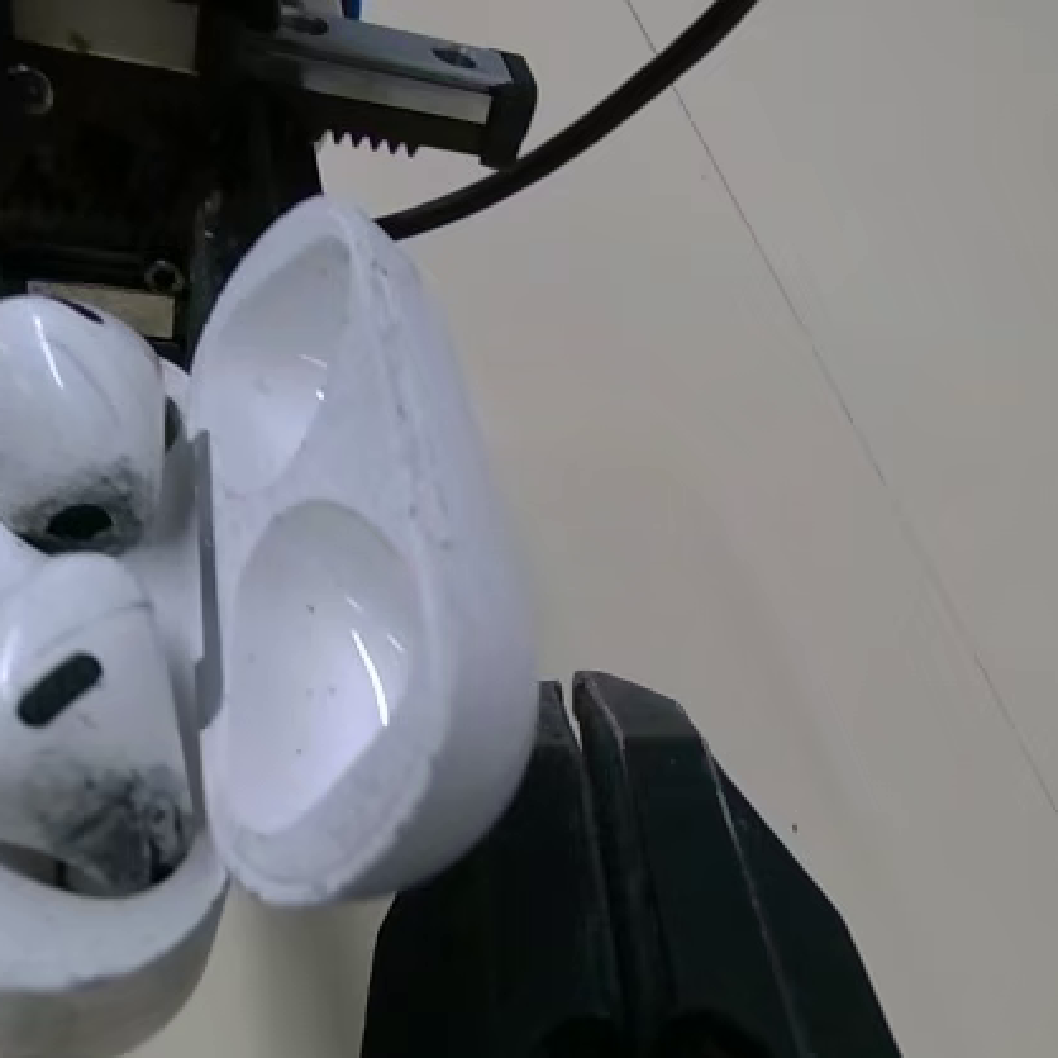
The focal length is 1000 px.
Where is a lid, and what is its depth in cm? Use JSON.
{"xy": [353, 560], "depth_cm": 6.0}
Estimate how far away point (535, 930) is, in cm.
6.1
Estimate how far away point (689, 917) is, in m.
0.061
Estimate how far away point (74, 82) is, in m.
0.107
